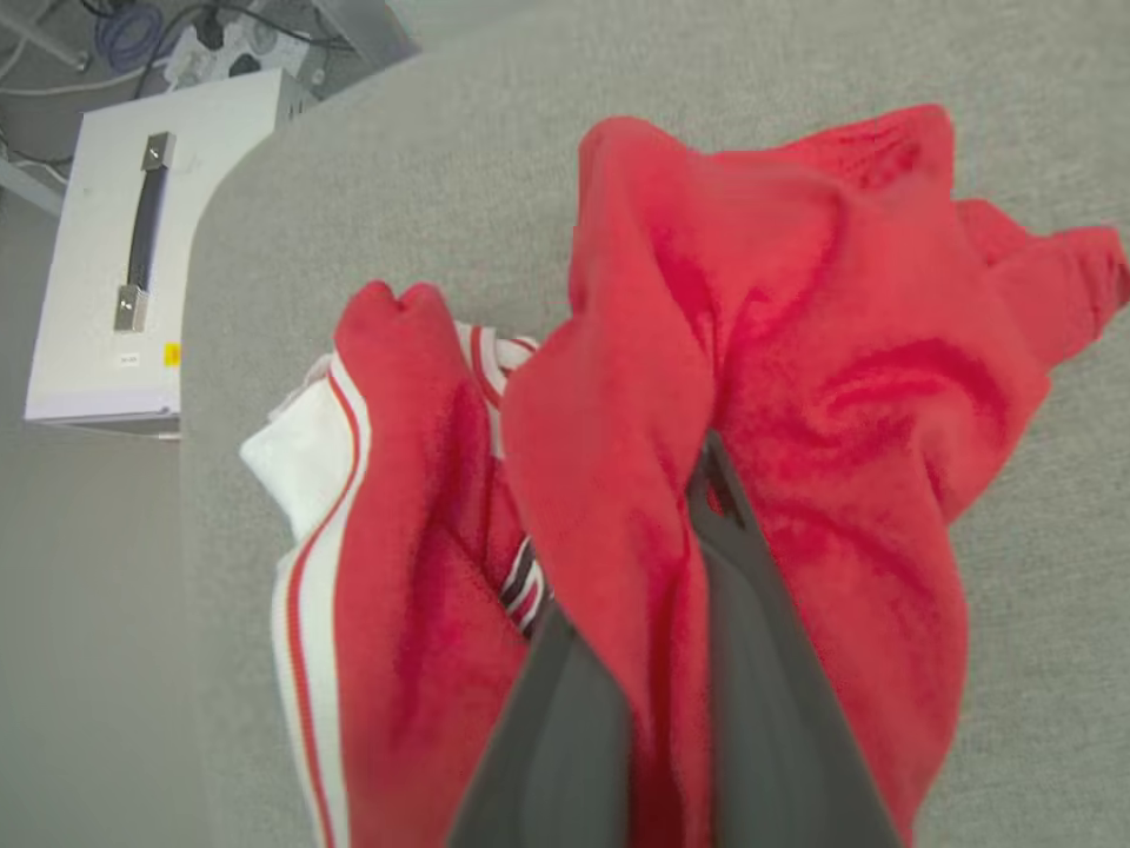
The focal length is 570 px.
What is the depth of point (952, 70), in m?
0.20
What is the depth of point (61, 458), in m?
0.73
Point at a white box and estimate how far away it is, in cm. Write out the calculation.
Location: (120, 249)
Opposite edges: (70, 423), (201, 84)
Span in pixels = sqrt((201 - 70)^2 + (423 - 84)^2) = 363 px
True span ≈ 34.6 cm
Depth = focal length * true span / span in pixels = 570 * 34.6 / 363 = 54.3 cm
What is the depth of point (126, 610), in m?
0.68
